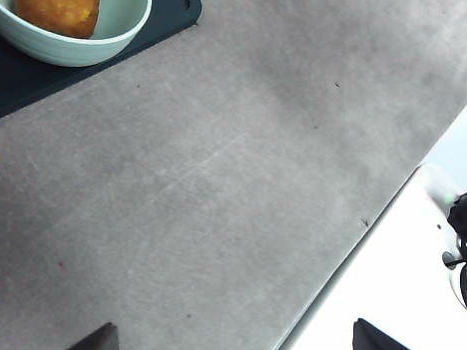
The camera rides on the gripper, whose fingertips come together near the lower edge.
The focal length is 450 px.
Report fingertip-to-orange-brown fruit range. 0.282 m.
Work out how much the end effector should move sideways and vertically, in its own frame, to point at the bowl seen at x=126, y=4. Left by 0.086 m / up by 0.107 m.
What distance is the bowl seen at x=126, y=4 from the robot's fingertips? 0.313 m.
